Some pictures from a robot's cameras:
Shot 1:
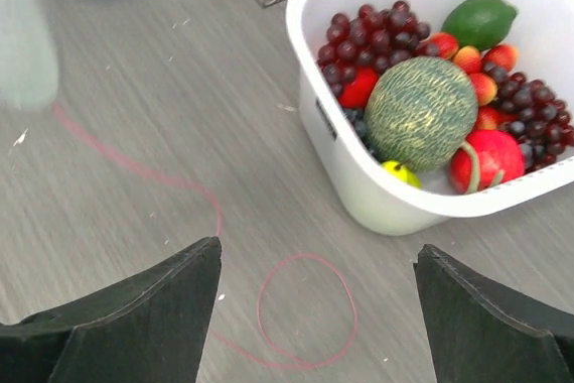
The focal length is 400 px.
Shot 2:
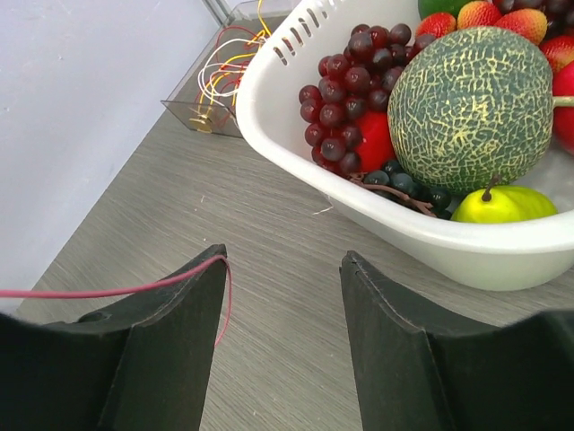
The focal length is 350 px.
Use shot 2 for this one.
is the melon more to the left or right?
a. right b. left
a
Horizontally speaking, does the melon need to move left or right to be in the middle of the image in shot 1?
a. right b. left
b
